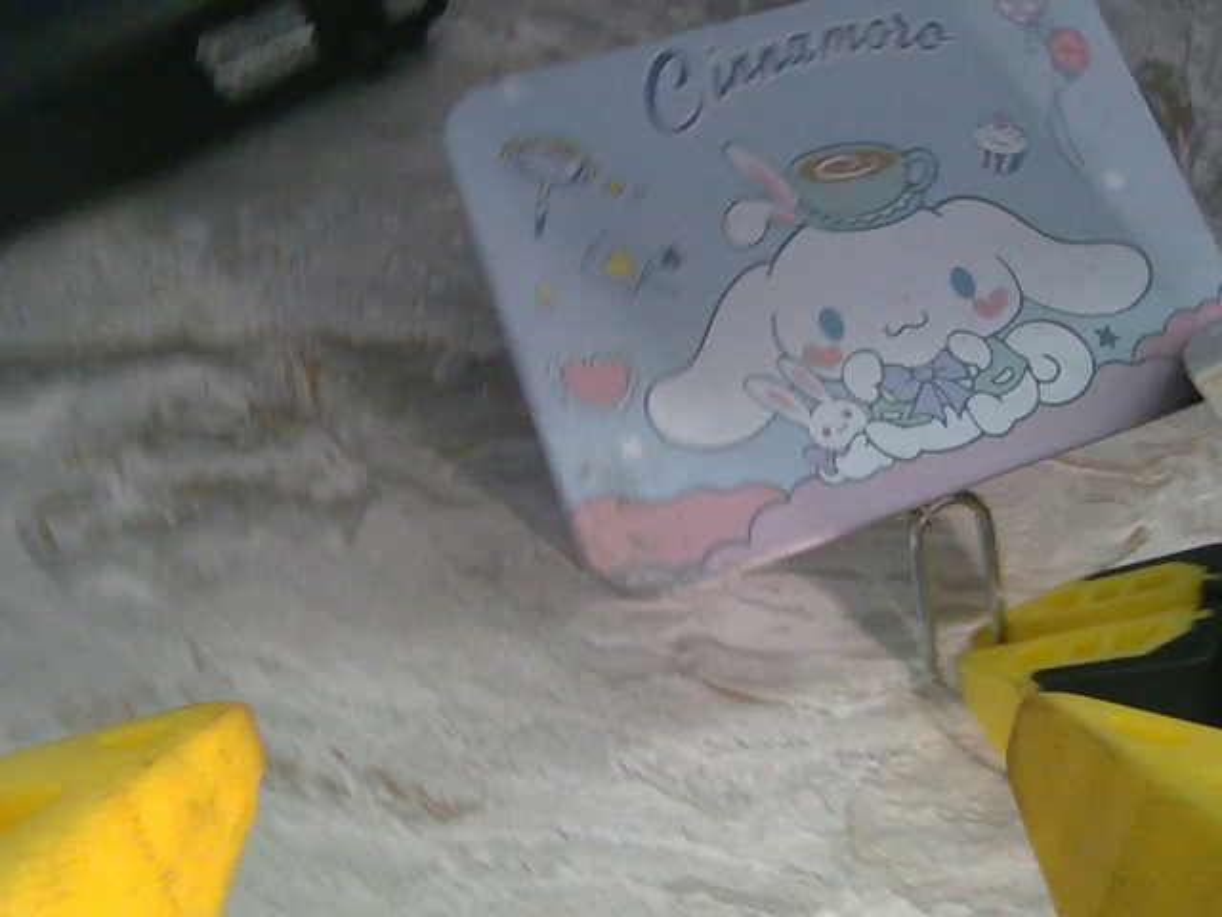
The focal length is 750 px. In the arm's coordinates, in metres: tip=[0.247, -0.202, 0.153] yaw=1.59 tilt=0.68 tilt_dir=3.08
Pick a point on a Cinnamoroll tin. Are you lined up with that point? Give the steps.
Cinnamoroll tin: pixel (804, 287)
Spot straight below the gripper: (604, 680)
Gap right in the image ~ 0.045 m
Gap up in the image ~ 0.091 m
Image right, in the arm's axes = (cos(yaw), sin(yaw)) = (cos(1.59), sin(1.59)) = (-0.019, 1.000)
Image up, in the arm's axes = (-sin(yaw), cos(yaw)) = (-1.000, -0.019)
Move = gap right * image right + gap up * image up = 0.045 * (-0.019, 1.000) + 0.091 * (-1.000, -0.019) = (-0.092, 0.043) m
Goal = tip + move = (0.247, -0.202) + (-0.092, 0.043) = (0.155, -0.159) m
Length of the move = sqrt((-0.092)**2 + 0.043**2) = 0.102 m
Lined up (within 0.02 m)? 0.102 >= 0.02, so no
